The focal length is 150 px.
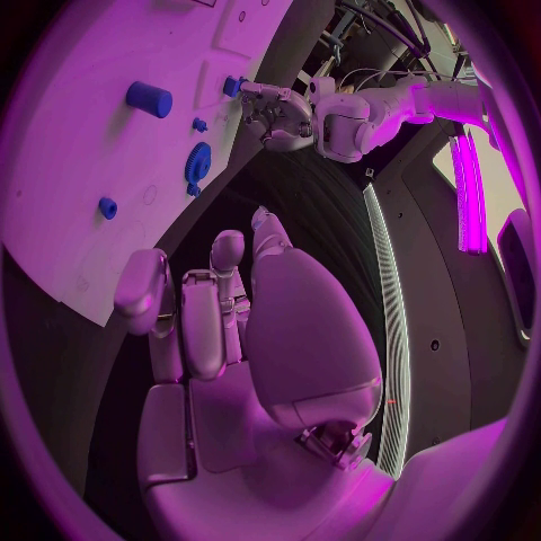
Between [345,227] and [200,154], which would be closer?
[200,154]

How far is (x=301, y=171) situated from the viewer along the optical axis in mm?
1402

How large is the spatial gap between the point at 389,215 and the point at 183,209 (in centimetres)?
269.6

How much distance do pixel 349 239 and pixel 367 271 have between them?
0.381 m

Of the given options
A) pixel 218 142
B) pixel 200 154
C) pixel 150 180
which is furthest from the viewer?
pixel 218 142

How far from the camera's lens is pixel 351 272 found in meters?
1.279

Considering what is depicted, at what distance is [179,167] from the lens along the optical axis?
0.600ft

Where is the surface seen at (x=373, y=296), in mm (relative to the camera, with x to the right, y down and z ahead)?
(1172, 238, 1412)

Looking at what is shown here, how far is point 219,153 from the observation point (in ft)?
0.945

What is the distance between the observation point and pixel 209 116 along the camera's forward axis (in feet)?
0.578

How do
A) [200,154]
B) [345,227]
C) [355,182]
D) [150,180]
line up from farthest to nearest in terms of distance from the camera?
1. [355,182]
2. [345,227]
3. [200,154]
4. [150,180]

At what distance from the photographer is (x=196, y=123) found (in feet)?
0.506

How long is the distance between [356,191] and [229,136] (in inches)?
114.12

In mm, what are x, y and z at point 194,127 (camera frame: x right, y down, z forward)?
(-100, -157, 159)

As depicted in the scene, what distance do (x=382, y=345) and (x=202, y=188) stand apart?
184.5 cm

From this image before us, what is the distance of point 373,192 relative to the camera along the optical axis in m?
2.326

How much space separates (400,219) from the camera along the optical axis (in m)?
1.577

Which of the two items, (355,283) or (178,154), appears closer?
(178,154)

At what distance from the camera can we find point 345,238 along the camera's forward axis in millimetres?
1433

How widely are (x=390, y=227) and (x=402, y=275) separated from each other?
2.395ft

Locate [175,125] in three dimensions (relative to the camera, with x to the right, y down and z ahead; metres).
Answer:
(-0.107, -0.135, 0.126)

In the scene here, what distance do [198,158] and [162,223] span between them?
0.339ft

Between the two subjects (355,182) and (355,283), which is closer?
(355,283)
